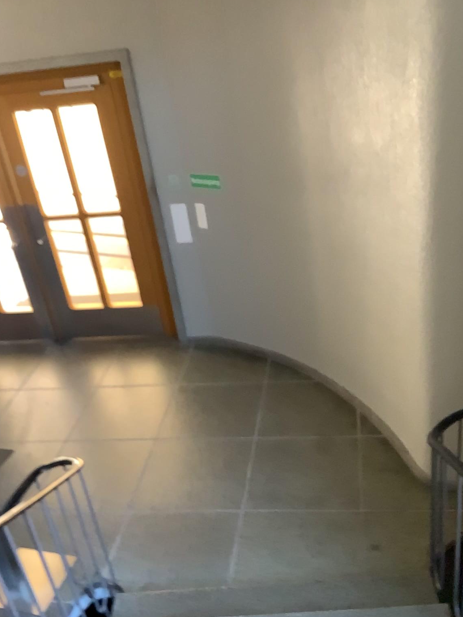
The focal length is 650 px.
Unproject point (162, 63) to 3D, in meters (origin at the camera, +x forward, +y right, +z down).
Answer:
(4.89, -0.51, -1.82)

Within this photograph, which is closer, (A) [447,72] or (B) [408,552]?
(A) [447,72]

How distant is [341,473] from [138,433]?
153cm

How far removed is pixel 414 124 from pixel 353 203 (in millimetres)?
870

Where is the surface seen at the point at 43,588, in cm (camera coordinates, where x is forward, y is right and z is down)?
(255, -74, 110)

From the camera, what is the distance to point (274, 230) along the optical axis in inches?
188

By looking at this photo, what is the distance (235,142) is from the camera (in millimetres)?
4704

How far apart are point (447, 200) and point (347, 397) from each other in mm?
2096

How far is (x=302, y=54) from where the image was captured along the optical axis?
152 inches

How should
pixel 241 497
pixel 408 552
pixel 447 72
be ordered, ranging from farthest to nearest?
1. pixel 241 497
2. pixel 408 552
3. pixel 447 72

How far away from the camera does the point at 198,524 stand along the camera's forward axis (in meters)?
3.92

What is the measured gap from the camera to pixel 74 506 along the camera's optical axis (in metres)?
4.09

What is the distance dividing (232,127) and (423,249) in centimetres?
196

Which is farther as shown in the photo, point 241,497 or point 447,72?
point 241,497

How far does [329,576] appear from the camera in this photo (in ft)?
10.9

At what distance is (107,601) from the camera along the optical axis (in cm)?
339

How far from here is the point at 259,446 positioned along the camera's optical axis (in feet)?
14.7

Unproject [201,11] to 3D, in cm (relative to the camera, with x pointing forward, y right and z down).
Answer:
(438, -20, -197)

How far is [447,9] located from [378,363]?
2.20 meters

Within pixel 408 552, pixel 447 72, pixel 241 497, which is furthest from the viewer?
pixel 241 497

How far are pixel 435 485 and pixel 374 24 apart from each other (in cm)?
221

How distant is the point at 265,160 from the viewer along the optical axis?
4.55 m
